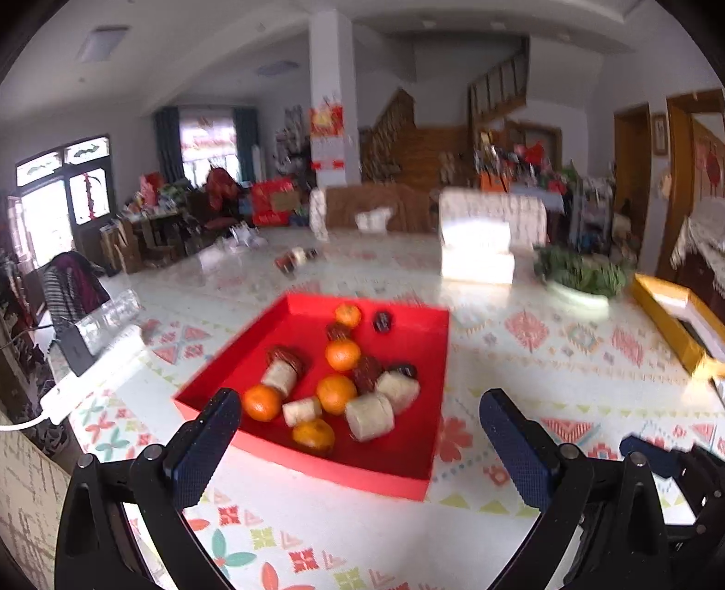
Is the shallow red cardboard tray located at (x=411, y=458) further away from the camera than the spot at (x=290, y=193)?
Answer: No
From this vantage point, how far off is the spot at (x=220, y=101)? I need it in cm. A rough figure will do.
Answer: Around 472 cm
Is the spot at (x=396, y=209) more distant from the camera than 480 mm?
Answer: Yes
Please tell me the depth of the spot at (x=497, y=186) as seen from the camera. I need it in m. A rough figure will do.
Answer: Around 2.36 m
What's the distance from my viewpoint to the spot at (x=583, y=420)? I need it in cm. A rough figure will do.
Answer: Around 20 cm
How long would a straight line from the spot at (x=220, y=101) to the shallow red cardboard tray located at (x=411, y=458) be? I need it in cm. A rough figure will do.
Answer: Around 717 cm
